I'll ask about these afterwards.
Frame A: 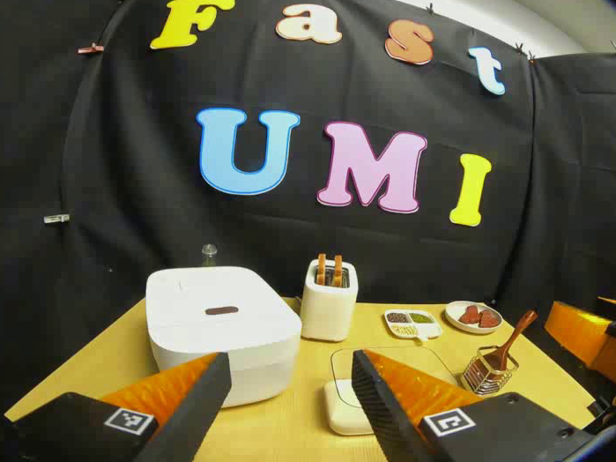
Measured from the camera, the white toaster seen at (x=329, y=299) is 24.2in away.
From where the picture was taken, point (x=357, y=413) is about 14.4in away.
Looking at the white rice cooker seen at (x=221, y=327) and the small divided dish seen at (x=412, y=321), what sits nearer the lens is the white rice cooker.
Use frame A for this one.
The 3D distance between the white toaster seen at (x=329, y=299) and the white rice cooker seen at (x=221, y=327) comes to 12.3in.
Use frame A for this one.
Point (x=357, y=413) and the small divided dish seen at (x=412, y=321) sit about 16.3in from each other.
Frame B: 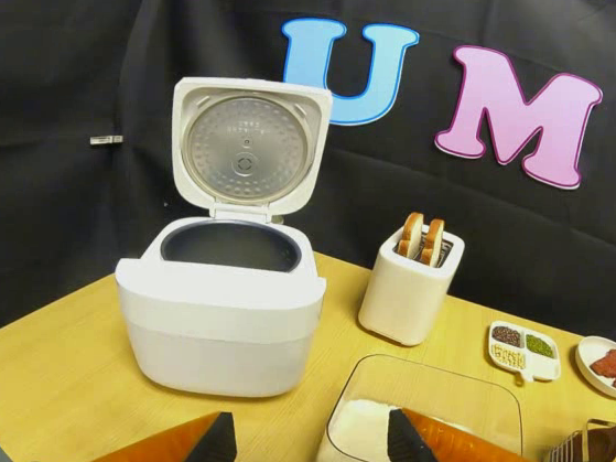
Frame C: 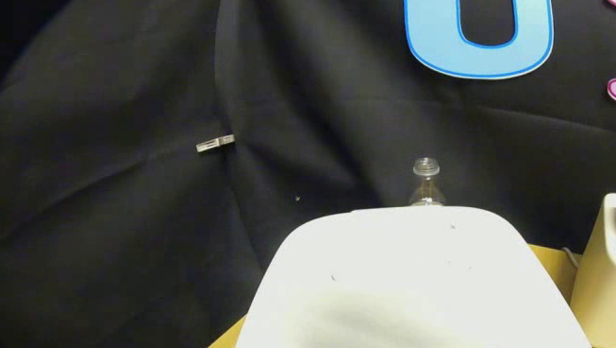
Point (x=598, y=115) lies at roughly 13.1in from the camera.
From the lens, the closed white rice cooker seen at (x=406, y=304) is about 6.8in away.
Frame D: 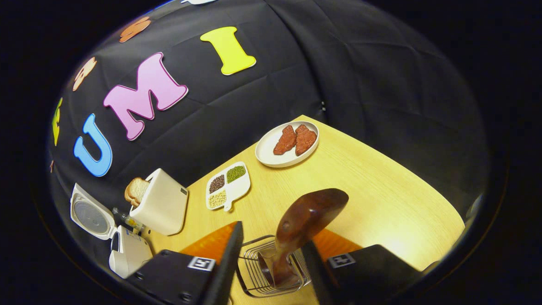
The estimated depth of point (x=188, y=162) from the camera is 23.6in.
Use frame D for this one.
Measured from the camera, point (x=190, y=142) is 22.6in away.
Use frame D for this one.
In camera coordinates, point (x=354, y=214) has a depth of 8.0in.
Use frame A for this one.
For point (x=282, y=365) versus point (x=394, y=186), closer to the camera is point (x=282, y=365).
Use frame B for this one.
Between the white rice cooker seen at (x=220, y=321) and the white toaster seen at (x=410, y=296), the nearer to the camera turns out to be the white rice cooker.
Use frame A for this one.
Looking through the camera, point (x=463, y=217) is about 36.5in away.
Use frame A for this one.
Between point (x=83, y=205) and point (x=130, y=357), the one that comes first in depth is point (x=130, y=357).
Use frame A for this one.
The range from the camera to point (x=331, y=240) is 35.9in.
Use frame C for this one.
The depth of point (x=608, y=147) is 13.0in.
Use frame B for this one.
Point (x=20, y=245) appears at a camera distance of 29.0in.
